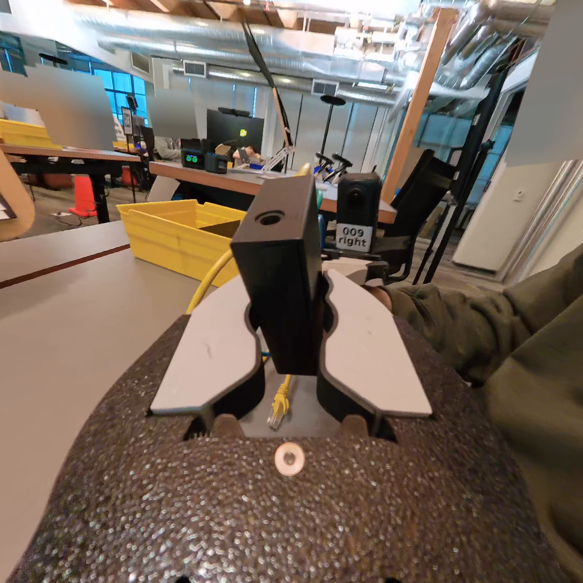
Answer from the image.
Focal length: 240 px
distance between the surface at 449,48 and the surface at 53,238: 4.38 m
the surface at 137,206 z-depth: 0.49 m
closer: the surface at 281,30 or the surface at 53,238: The surface at 53,238
